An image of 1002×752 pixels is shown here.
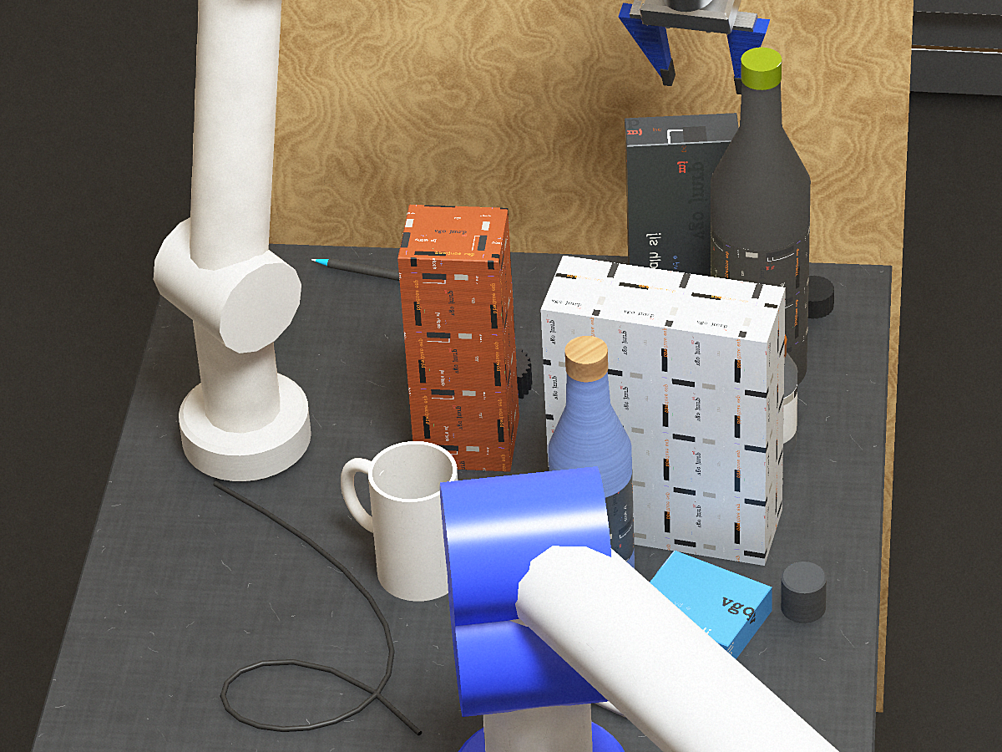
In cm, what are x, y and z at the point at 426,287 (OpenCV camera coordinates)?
(-5.5, -6.5, 253.3)

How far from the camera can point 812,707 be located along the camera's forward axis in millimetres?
2449

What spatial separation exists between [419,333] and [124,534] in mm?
277

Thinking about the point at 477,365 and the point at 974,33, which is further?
the point at 974,33

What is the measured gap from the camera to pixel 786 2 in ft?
9.939

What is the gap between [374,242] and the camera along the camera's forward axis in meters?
3.264

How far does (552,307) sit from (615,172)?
29.21 inches

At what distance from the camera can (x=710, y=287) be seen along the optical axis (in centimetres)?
245.9

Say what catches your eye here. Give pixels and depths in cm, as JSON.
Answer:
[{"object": "pen", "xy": [359, 268], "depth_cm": 283.1}]

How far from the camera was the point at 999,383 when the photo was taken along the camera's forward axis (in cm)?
399.5

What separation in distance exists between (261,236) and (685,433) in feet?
1.138

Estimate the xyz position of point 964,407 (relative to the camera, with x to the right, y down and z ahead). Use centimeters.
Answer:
(53.7, 3.6, 396.8)

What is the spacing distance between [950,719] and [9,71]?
1.655 metres

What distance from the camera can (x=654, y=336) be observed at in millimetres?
2438

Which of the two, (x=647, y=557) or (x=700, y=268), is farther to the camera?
(x=700, y=268)

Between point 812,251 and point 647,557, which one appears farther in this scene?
point 812,251

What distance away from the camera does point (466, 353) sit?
8.434 feet

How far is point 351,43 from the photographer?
3.110 meters
